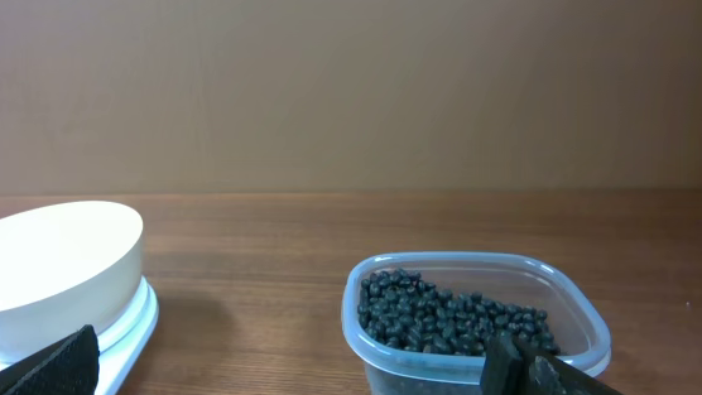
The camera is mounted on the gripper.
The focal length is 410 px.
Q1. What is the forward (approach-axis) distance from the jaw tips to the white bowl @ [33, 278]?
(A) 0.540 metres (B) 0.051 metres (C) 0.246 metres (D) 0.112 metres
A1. C

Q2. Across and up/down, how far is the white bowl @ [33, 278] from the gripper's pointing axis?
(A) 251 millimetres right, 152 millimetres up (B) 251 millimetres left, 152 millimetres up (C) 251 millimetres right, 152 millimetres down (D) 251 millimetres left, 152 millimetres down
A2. D

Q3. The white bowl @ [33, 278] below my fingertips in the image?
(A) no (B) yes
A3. A

